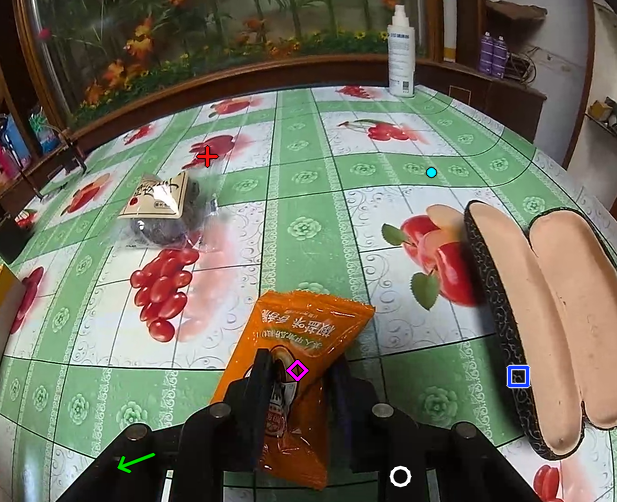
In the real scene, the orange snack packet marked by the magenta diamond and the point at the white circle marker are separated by 6.5 centimetres, point to point.
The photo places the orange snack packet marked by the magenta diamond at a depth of 10.5 centimetres.
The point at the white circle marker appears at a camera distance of 4.6 centimetres.
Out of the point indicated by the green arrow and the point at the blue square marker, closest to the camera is the point indicated by the green arrow.
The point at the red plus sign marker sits 29.6 centimetres from the camera.
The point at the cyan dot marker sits 23.3 centimetres from the camera.
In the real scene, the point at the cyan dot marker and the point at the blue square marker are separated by 19.6 centimetres, point to point.
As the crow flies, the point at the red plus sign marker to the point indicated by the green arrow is 31.0 centimetres.
